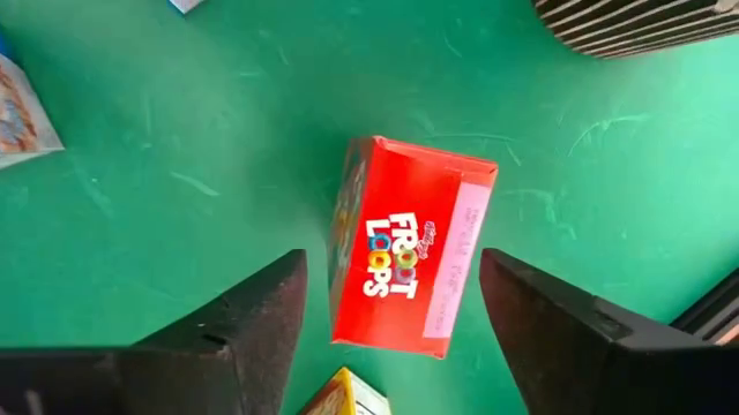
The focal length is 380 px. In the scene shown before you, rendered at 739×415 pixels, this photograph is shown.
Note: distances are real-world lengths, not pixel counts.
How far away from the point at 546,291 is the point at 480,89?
0.605 feet

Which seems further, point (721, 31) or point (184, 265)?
point (184, 265)

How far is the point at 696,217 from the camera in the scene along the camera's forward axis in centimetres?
26.1

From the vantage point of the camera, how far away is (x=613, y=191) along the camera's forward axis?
0.253 m

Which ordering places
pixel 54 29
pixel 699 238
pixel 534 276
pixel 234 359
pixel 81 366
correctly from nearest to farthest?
pixel 81 366 < pixel 234 359 < pixel 534 276 < pixel 54 29 < pixel 699 238

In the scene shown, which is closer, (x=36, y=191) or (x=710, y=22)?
(x=710, y=22)

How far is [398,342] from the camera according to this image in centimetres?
12.6

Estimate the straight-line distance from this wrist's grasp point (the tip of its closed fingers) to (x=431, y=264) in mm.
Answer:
16

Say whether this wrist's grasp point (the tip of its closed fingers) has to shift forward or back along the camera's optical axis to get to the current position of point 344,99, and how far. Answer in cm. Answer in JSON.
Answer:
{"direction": "forward", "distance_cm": 12.0}

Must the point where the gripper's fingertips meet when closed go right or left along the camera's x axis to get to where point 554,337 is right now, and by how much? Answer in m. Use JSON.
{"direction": "right", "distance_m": 0.026}

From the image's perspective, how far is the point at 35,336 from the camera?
0.770 ft

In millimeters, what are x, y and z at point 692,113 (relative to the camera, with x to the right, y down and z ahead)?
(218, -63, 248)

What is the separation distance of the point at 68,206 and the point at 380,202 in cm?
21.2

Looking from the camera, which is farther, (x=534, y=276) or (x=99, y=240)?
(x=99, y=240)

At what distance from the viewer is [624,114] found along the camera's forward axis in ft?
0.804

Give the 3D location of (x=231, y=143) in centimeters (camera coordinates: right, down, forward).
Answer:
(-8.1, -3.9, 22.7)

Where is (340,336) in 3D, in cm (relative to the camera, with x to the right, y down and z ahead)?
(-0.8, 4.3, 12.5)

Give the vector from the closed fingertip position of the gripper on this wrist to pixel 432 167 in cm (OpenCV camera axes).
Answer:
(1.0, -3.1, 0.7)

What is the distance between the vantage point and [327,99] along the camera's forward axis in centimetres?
22.8

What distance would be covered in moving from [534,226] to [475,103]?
3.61 inches

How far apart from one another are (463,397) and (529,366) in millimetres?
214

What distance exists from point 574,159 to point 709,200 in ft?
0.349

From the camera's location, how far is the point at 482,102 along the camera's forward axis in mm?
236

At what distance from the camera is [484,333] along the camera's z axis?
26.1cm

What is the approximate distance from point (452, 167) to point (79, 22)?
0.745ft

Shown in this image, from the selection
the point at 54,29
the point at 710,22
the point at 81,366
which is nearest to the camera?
the point at 81,366

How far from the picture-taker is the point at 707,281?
0.884 ft
